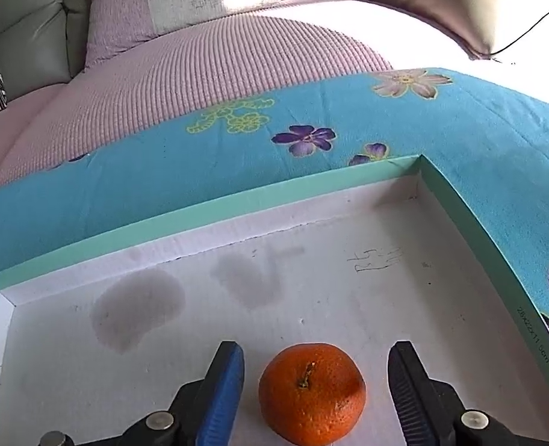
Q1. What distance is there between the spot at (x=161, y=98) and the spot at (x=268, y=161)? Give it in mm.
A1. I'd say 216 millimetres.

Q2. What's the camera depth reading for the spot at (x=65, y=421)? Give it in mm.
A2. 146 millimetres.

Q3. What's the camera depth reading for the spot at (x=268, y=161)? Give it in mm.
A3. It's 263 millimetres away.

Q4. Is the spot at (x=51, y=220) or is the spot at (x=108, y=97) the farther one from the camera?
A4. The spot at (x=108, y=97) is deeper.

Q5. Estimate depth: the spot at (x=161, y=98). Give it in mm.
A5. It's about 402 millimetres away.

